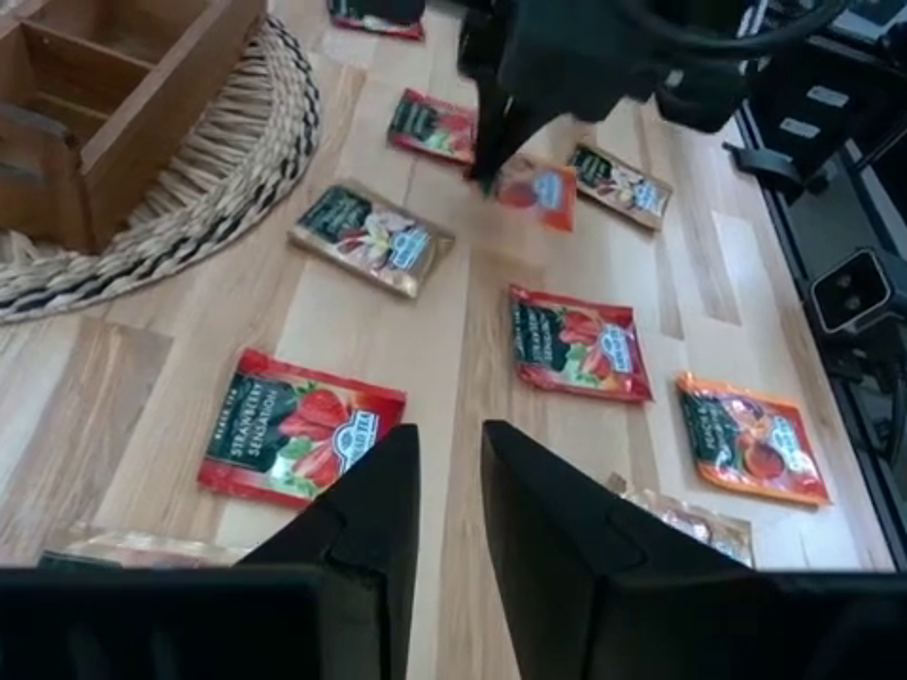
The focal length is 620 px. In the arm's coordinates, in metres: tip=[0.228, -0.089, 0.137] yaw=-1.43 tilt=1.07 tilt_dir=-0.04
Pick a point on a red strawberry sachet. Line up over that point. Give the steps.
Red strawberry sachet: pixel (305, 418)
Going straight down, the gripper lands at: (302, 648)
Offset right in the picture: about -0.009 m
Offset up in the picture: about 0.089 m
Picture right, in the arm's axes = (cos(yaw), sin(yaw)) = (cos(-1.43), sin(-1.43)) = (0.140, -0.990)
Picture up, in the arm's axes = (-sin(yaw), cos(yaw)) = (0.990, 0.140)
Move = offset right * picture right + offset up * picture up = -0.009 * (0.140, -0.990) + 0.089 * (0.990, 0.140) = (0.087, 0.021) m
Target = tip + move = (0.228, -0.089) + (0.087, 0.021) = (0.315, -0.068) m
Length of the move = sqrt(0.087^2 + 0.021^2) = 0.089 m
Lined up to begin with (within 0.02 m)? 0.089 >= 0.02, so no
